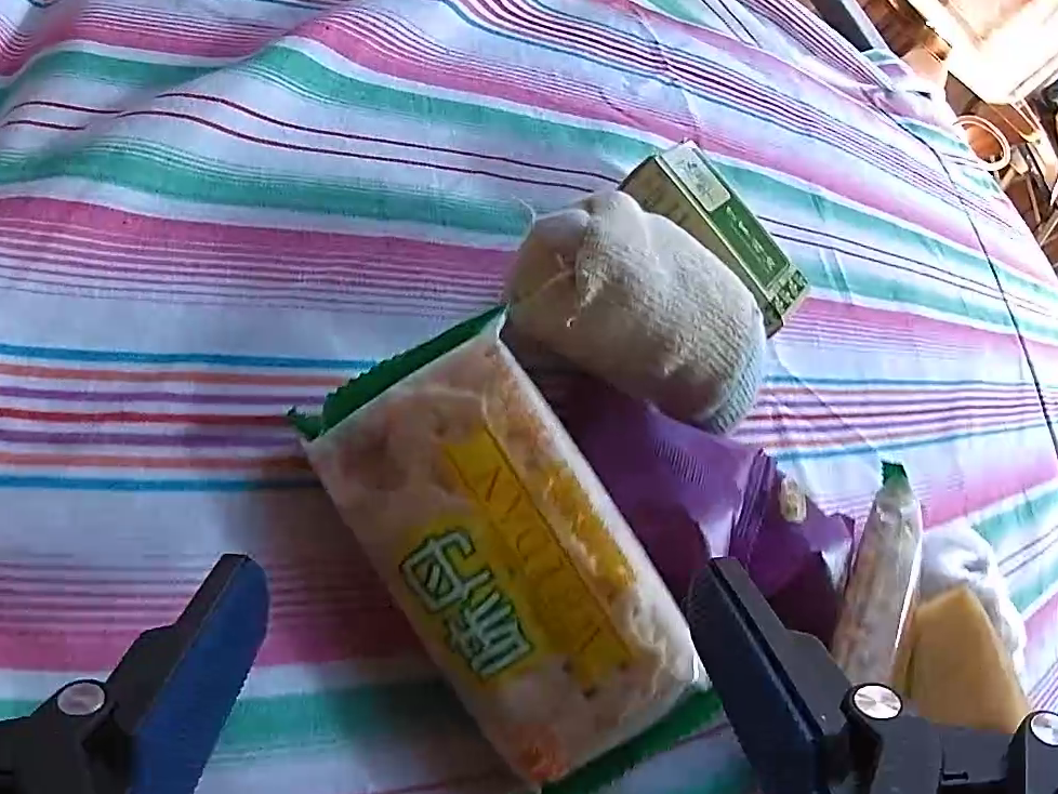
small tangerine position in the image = Small tangerine not visible.
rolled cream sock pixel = [643, 307]
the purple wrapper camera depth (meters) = 0.152
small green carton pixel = [718, 215]
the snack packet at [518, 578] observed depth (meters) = 0.131
